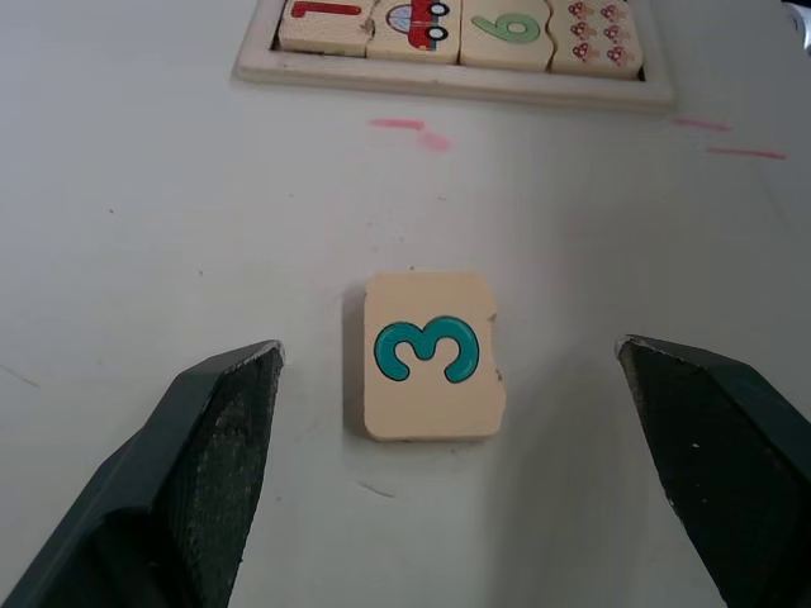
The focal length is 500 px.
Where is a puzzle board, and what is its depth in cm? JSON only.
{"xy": [534, 51], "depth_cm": 14.8}
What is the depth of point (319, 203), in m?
0.124
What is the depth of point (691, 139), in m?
0.140
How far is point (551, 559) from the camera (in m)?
0.088
